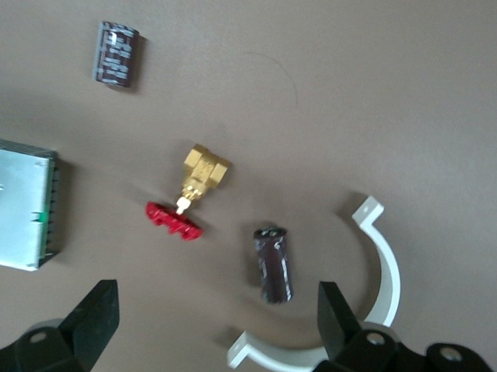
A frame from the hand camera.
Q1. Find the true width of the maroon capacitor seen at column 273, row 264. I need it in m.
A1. 0.025 m

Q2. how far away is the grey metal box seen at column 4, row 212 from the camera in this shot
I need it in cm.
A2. 27.4 cm

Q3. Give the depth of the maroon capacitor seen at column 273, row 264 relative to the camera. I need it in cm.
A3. 28.9 cm

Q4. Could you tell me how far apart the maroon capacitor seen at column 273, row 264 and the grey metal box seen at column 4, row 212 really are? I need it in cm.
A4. 22.5 cm

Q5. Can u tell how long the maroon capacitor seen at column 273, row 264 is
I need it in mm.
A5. 66 mm

